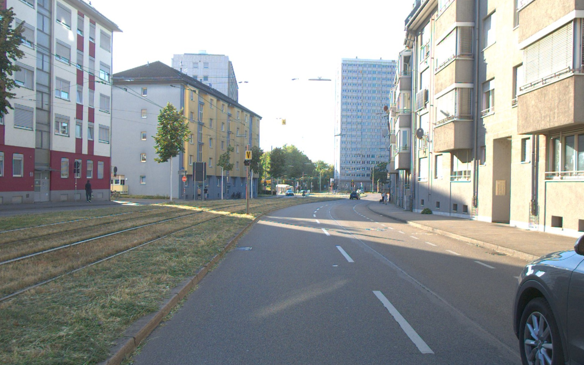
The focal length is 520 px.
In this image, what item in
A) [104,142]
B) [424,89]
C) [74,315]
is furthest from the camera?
[104,142]

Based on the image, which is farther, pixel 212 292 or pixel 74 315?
pixel 212 292

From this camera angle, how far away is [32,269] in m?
9.10

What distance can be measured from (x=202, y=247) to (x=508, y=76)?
48.9ft

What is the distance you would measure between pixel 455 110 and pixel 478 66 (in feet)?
7.02

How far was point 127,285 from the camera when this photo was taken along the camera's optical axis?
731 cm

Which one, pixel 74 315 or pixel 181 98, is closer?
pixel 74 315

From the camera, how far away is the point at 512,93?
791 inches

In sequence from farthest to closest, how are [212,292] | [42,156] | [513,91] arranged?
1. [42,156]
2. [513,91]
3. [212,292]

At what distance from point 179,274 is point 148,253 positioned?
125 inches

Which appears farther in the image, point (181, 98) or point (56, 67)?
point (181, 98)

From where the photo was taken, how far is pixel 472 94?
24.5 m

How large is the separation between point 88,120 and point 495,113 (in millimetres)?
35941

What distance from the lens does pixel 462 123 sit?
80.0ft

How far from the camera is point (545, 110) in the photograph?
15640 millimetres

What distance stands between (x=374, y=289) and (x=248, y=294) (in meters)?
1.87

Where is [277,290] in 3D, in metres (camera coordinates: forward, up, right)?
(7.80, -1.53, -0.22)

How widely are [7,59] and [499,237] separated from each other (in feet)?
55.6

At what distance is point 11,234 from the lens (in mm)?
14393

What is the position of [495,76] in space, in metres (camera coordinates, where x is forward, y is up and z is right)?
(21.78, 4.25, 8.53)

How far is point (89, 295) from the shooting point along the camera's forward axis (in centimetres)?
683

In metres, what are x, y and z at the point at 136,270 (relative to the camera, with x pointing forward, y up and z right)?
(8.45, -1.35, -2.50)

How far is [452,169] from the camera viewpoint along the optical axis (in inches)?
1091
